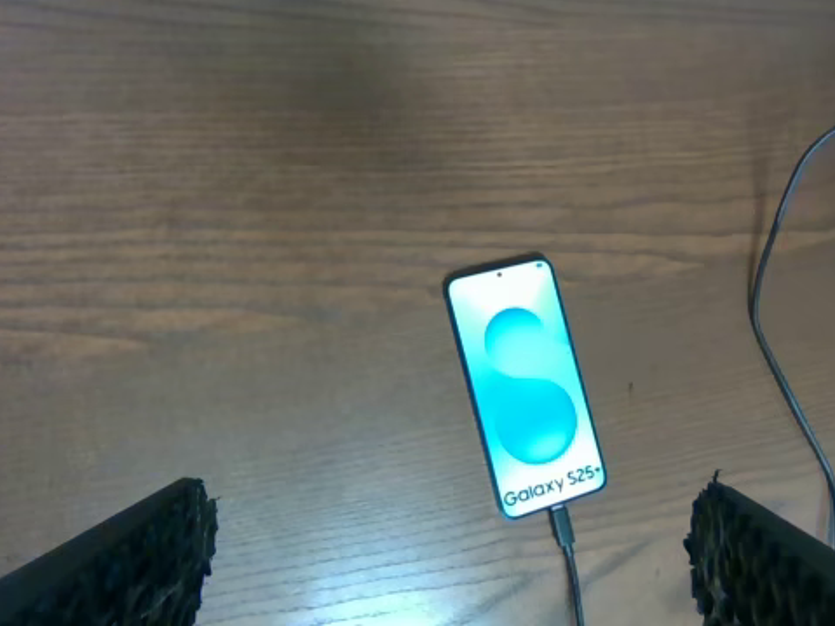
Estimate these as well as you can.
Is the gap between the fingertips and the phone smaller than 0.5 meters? Yes
